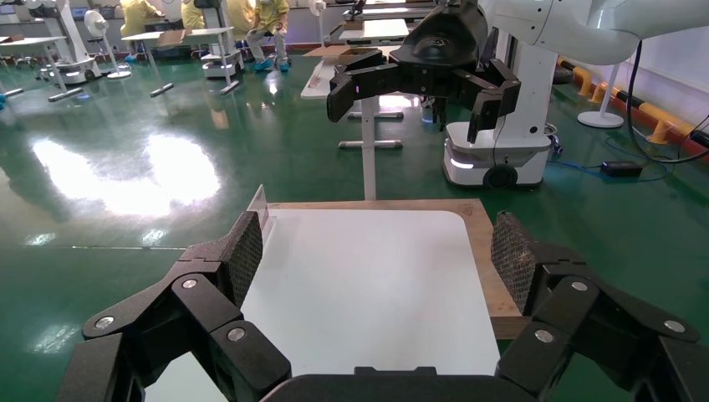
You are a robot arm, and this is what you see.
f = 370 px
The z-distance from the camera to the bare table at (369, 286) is 0.76 m.
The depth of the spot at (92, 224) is 2.41 m.
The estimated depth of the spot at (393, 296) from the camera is 0.74 m.
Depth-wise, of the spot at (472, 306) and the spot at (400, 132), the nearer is the spot at (472, 306).
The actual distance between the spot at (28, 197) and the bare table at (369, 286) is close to 3.13 m.
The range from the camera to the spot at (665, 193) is 2.50 m.
